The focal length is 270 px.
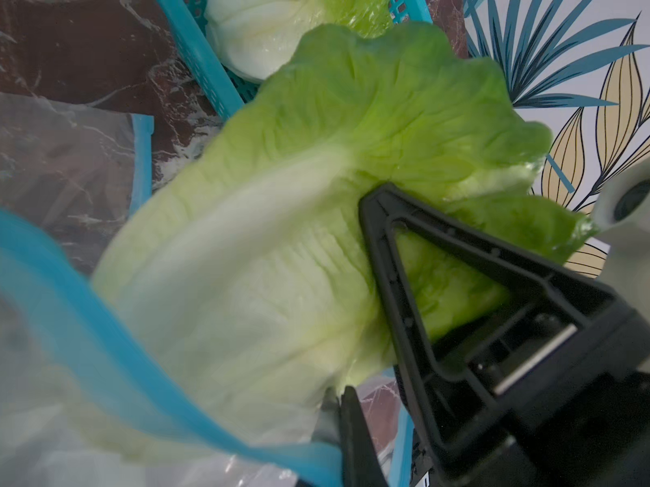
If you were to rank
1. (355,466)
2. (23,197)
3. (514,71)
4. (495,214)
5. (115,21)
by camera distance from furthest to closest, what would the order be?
(514,71)
(115,21)
(23,197)
(495,214)
(355,466)

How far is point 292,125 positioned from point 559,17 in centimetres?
63.7

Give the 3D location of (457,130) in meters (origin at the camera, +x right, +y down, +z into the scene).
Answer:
(0.052, -0.041, 0.103)

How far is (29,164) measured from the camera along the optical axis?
21.0cm

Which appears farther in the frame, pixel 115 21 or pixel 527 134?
pixel 115 21

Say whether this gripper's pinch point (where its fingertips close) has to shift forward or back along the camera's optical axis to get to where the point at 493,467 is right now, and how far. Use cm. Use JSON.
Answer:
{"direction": "back", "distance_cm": 3.4}

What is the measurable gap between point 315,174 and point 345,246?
0.089ft

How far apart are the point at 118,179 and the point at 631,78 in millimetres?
689

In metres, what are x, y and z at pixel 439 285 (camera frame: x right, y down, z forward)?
(0.041, 0.014, 0.095)

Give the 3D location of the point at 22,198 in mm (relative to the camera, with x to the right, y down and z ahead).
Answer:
(-217, -30, 208)

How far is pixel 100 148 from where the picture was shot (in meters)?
0.232

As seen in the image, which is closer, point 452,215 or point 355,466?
point 355,466

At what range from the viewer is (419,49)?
110mm

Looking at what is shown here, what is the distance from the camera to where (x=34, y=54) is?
0.212 meters

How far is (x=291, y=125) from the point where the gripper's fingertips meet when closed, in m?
0.092

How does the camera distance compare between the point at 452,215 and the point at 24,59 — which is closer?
the point at 452,215

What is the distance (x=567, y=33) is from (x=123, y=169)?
0.681 m

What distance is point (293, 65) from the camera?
0.346 feet

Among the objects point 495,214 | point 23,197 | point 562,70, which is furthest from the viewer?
point 562,70

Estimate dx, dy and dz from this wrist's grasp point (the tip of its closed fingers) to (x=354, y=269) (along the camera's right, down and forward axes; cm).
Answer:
(0.6, -4.1, 0.8)

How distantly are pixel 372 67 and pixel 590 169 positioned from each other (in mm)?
567

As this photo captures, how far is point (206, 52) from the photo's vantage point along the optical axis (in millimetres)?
175

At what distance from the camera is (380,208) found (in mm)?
99

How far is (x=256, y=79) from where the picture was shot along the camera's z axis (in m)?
0.249

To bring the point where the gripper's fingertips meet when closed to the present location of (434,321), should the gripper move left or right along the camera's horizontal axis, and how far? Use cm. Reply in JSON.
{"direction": "right", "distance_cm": 3.3}

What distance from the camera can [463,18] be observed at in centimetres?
52.7
